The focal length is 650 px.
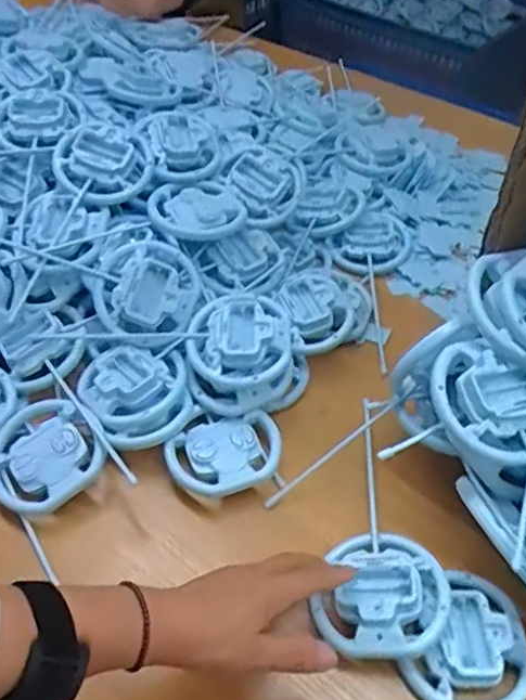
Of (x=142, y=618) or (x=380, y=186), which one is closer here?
(x=142, y=618)

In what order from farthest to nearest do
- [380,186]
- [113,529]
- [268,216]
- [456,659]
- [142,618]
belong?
1. [380,186]
2. [268,216]
3. [113,529]
4. [456,659]
5. [142,618]

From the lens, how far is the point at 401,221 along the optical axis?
84.2 centimetres

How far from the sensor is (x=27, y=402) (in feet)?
1.982

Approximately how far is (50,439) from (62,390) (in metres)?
0.067

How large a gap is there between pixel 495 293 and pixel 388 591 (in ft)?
0.795

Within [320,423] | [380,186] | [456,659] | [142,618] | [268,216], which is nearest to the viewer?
[142,618]

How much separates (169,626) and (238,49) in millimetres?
1090

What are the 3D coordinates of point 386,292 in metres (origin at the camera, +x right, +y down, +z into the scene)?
(0.149, -0.070, 0.786)

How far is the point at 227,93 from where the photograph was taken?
2.971ft

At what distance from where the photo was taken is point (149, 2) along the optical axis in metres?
1.407

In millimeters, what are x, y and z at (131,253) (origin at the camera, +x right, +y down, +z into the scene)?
(-128, -95, 628)

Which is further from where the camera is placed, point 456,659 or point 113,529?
point 113,529

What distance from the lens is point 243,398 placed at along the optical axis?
60.8 cm

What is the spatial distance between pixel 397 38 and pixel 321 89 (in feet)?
5.529

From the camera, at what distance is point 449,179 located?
90.6cm

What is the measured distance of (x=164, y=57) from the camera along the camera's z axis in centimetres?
93.5

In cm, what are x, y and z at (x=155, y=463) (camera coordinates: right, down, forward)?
(-10.0, 10.5, 60.7)

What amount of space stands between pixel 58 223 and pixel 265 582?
40.5 cm

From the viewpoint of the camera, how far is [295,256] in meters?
0.761

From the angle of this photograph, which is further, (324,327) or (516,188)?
(324,327)

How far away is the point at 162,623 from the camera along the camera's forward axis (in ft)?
1.299

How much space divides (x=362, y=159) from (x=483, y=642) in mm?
617
